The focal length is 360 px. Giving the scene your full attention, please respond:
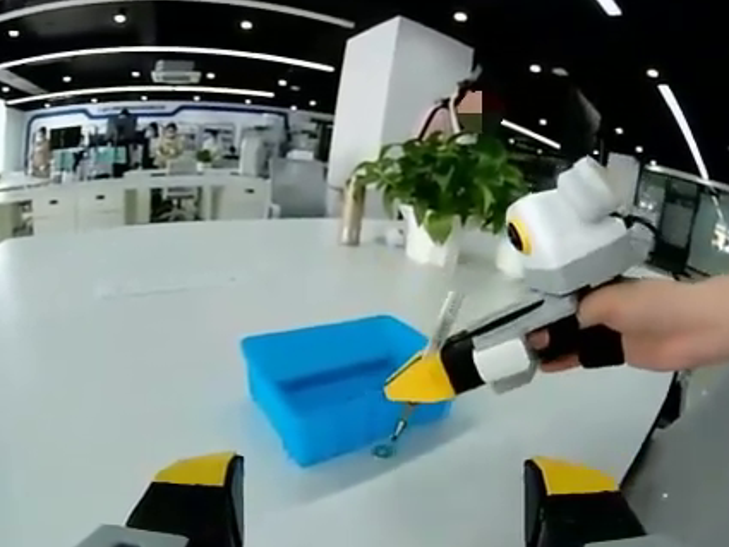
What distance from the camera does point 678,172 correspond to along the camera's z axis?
382.4 cm

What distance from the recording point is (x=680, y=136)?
323.7 centimetres

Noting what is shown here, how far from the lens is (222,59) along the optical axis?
13.423ft

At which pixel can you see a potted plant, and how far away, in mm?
(445, 182), 702 mm

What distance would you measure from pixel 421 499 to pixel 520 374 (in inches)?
4.57

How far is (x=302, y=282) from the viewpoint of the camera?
623 millimetres

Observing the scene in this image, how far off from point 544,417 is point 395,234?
724 mm

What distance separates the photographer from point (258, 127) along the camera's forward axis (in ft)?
15.80

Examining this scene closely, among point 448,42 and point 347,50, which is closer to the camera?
point 448,42

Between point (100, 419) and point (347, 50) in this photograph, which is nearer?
point (100, 419)

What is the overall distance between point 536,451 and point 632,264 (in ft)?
0.61

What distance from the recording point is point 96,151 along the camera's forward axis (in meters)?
3.73

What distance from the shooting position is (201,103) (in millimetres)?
4458

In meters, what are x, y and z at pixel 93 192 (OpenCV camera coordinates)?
(-1.843, -0.555, 1.897)

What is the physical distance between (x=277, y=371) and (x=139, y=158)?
4994 mm

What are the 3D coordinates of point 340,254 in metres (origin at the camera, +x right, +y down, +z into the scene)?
(-0.055, -0.043, 0.825)

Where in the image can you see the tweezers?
(400,426)

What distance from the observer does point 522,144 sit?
188.27 inches

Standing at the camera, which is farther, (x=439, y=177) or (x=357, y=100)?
(x=357, y=100)

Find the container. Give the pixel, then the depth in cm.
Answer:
(325, 384), 33.7 cm
